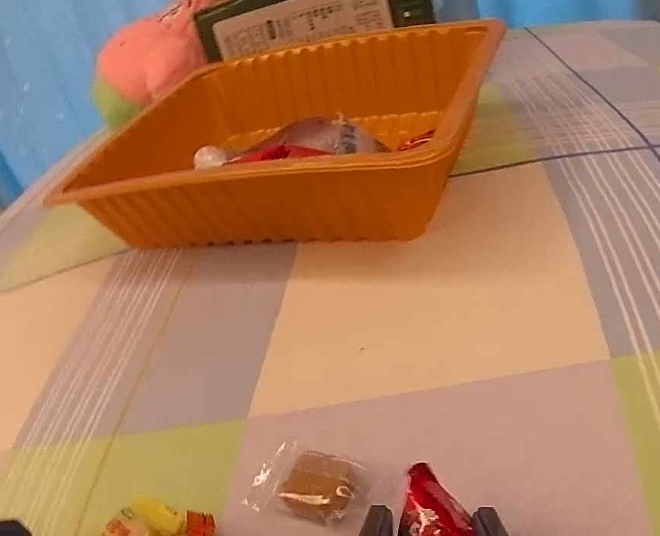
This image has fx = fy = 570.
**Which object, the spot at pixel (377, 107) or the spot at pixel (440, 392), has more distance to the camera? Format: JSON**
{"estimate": "spot at pixel (377, 107)"}

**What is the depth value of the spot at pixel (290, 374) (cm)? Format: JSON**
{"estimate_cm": 24.3}

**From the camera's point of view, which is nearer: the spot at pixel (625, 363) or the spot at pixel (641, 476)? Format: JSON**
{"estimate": "spot at pixel (641, 476)"}

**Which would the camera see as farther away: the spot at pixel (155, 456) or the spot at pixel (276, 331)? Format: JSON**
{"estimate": "spot at pixel (276, 331)"}

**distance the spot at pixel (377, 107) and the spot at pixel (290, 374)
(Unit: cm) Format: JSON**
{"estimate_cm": 26.3}

